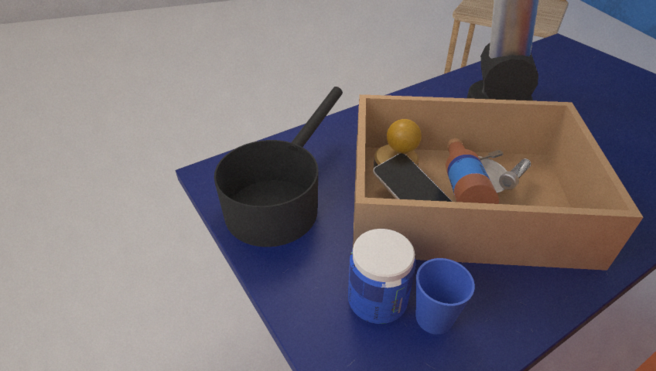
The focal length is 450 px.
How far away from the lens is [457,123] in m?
0.881

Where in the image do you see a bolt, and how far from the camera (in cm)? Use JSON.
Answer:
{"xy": [514, 175], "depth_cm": 78.1}

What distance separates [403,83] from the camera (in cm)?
242.5

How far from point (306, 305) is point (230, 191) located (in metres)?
0.265

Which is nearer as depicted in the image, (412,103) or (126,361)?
(412,103)

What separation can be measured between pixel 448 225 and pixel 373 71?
199.2cm

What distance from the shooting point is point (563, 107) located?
842 millimetres

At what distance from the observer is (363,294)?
598 millimetres

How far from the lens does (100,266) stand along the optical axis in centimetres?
151.9

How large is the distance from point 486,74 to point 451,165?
300mm

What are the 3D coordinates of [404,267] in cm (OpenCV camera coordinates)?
(9.7, 10.5, 57.0)

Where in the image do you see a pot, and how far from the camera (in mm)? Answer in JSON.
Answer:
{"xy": [271, 185], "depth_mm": 847}

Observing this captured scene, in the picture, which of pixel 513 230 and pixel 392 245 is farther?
pixel 513 230

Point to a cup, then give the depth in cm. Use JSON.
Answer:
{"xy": [444, 289], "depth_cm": 63.8}

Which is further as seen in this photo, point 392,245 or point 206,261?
point 206,261

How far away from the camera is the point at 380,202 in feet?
2.124

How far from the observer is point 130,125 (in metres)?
2.132

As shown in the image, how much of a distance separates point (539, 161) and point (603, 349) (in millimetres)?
754

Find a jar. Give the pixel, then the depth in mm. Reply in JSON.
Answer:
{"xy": [380, 275], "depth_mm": 563}

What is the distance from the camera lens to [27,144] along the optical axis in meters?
2.023

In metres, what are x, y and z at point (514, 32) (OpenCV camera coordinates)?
(0.372, -0.307, 0.899)
